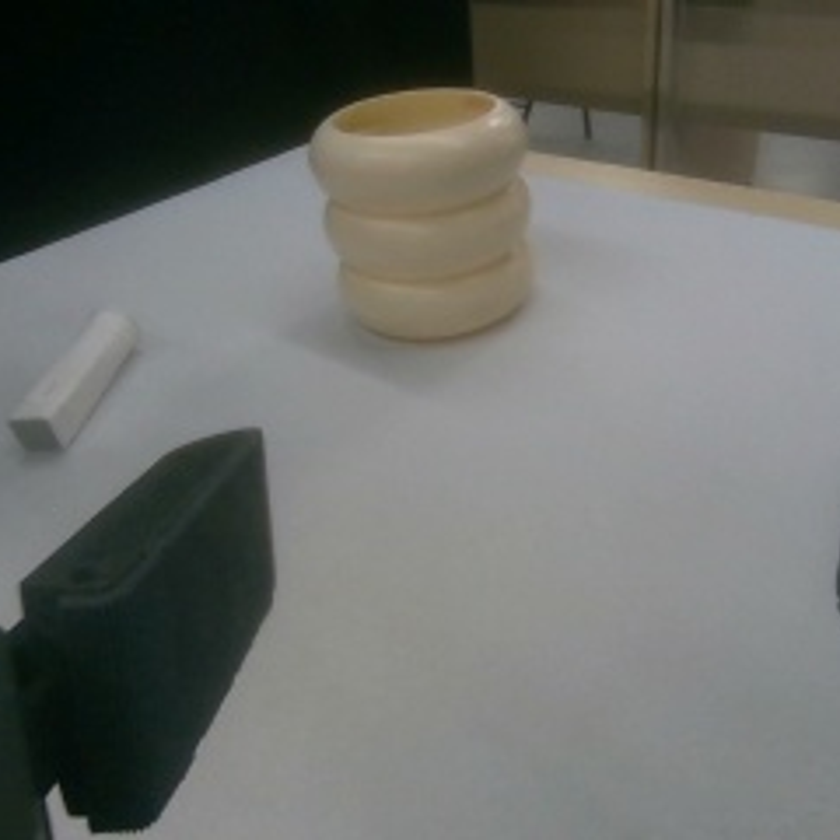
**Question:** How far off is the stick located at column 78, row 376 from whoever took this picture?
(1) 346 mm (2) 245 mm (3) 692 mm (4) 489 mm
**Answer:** (1) 346 mm

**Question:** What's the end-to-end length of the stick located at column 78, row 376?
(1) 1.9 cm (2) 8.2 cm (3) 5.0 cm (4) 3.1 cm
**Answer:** (2) 8.2 cm

